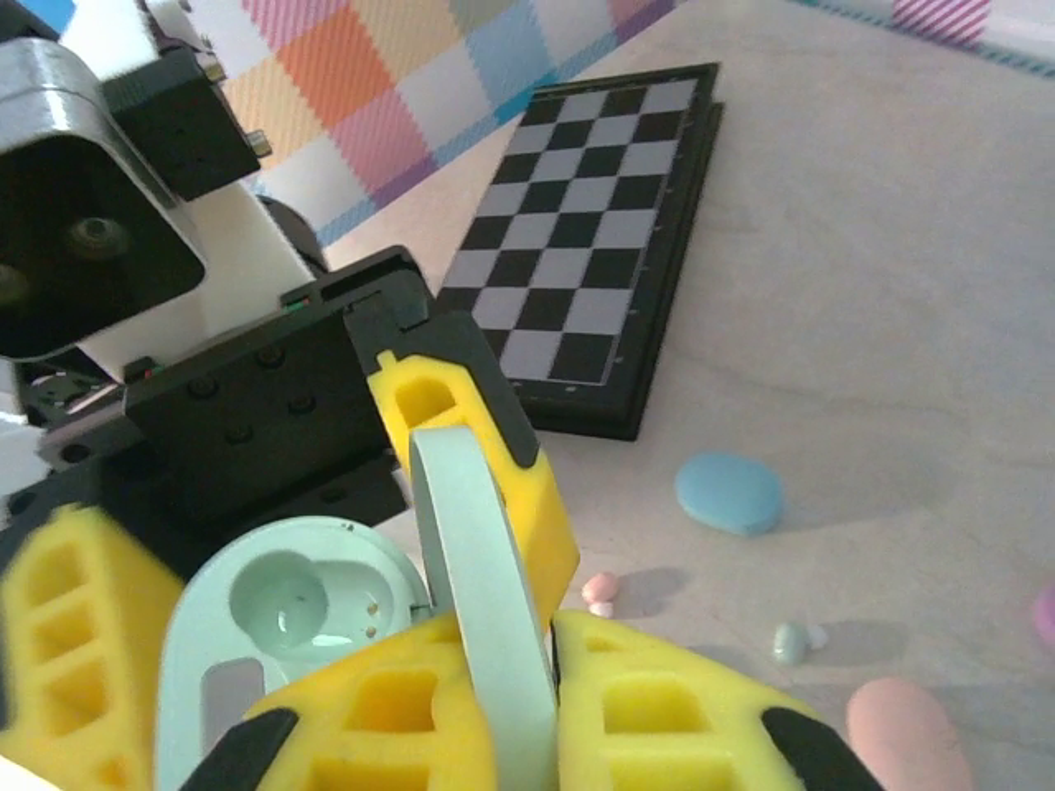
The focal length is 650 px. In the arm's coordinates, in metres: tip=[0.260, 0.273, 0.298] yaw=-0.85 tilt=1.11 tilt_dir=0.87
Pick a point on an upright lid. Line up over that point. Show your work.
Upright lid: pixel (482, 577)
Going straight down, the gripper lands at: (530, 641)
Error right in the picture: about 0.003 m
Error up in the picture: about -0.001 m
Picture right, in the arm's axes = (cos(yaw), sin(yaw)) = (cos(-0.85), sin(-0.85)) = (0.660, -0.751)
Picture up, in the arm's axes = (-sin(yaw), cos(yaw)) = (0.751, 0.660)
Move = error right * picture right + error up * picture up = 0.003 * (0.660, -0.751) + (-0.001) * (0.751, 0.660) = (0.001, -0.003) m
New position = tip + move = (0.260, 0.273) + (0.001, -0.003) = (0.261, 0.270) m
Distance to move = sqrt(0.001^2 + (-0.003)^2) = 0.003 m
Lined up before moving (within 0.02 m)? 0.003 < 0.02, so yes
